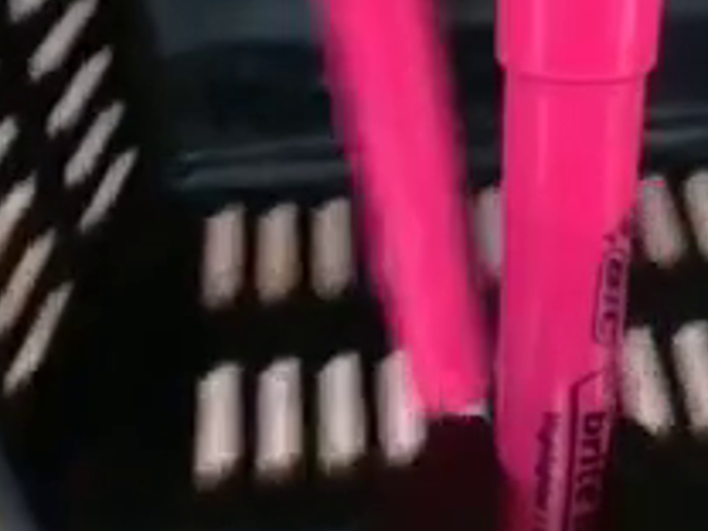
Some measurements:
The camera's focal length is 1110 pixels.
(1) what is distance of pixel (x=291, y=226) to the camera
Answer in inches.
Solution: Roughly 5.6 inches
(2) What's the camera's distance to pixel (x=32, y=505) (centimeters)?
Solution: Roughly 11.3 centimeters
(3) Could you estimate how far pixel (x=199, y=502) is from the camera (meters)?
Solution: Roughly 0.120 meters
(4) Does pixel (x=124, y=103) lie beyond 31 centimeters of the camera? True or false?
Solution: False
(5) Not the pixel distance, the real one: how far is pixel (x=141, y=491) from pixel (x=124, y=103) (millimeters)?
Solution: Roughly 46 millimeters
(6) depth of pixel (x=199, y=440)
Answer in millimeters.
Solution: Roughly 124 millimeters
